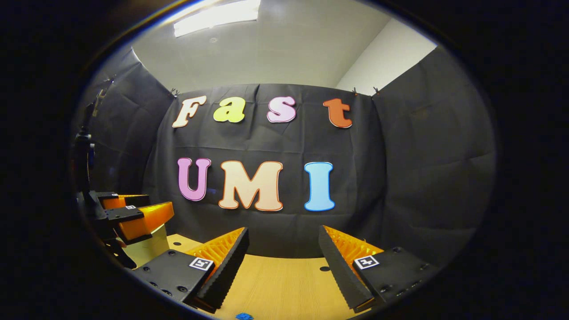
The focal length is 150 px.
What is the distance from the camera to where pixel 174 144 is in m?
0.826

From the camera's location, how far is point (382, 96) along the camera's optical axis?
2.455 ft

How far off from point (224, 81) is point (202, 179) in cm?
225.3

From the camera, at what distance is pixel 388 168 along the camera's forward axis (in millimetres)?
742

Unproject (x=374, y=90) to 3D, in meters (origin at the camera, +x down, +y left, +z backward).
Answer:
(-0.834, -0.811, -0.895)

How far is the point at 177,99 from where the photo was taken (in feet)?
3.039

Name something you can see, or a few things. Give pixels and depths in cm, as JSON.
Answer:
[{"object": "table", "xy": [284, 284], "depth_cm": 45.9}]

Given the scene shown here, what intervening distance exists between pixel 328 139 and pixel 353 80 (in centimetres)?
128.3

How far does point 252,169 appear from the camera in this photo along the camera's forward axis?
0.781m

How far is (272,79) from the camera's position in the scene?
1.984 metres

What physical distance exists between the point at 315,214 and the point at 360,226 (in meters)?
0.301

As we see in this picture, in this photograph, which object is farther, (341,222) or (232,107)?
(232,107)

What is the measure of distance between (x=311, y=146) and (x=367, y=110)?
23.13 inches

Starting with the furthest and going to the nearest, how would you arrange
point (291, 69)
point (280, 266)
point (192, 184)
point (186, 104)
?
1. point (291, 69)
2. point (186, 104)
3. point (192, 184)
4. point (280, 266)

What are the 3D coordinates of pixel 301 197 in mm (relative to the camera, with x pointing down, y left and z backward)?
(133, -102, -737)

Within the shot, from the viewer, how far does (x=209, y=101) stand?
35.44 inches

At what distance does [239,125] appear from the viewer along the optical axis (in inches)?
33.42

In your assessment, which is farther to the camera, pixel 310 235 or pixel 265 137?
pixel 265 137
